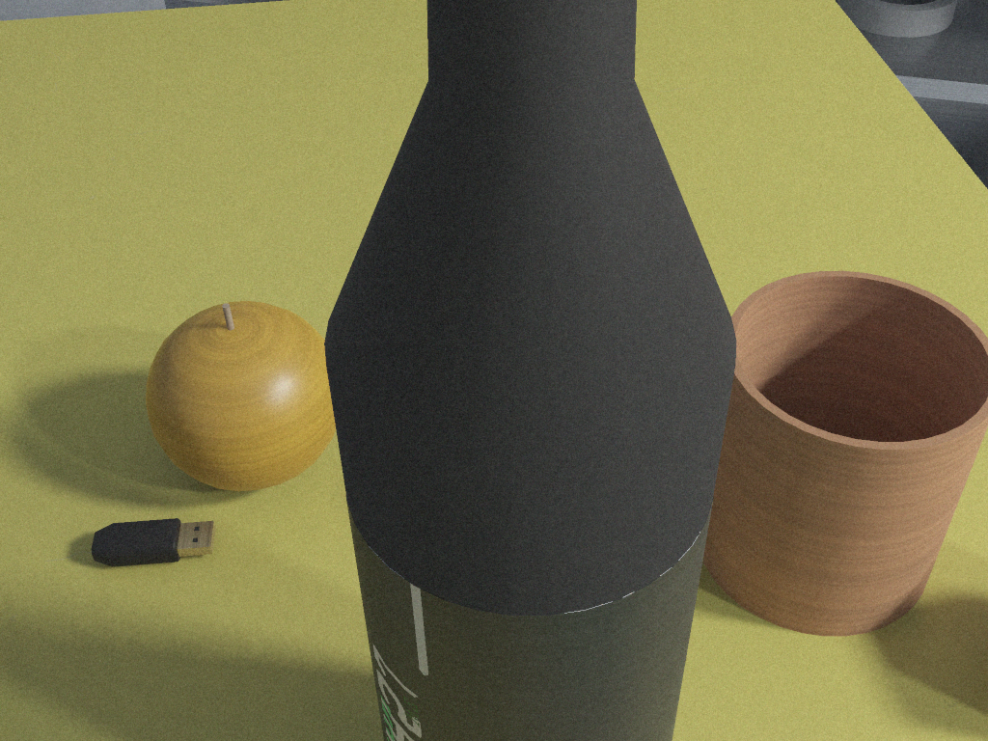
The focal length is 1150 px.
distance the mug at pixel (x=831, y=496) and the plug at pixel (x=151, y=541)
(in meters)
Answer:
0.230
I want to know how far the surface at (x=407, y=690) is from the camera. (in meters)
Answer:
0.245
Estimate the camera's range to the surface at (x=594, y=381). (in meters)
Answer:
0.181
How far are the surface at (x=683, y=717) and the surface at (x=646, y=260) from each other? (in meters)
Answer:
0.223
